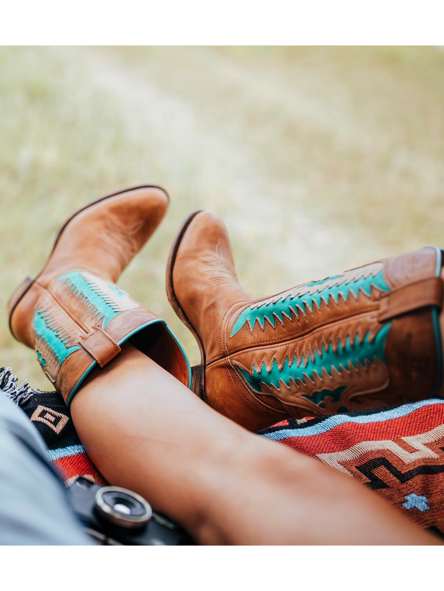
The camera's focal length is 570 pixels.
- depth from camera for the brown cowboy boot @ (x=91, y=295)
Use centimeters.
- about 70.5 cm
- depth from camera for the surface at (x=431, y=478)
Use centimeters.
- about 65.6 cm
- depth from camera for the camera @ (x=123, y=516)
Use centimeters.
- about 45.5 cm
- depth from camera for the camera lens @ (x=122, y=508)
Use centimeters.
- about 47.0 cm
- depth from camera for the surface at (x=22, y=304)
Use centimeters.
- about 80.2 cm
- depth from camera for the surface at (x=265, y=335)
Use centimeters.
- about 65.0 cm
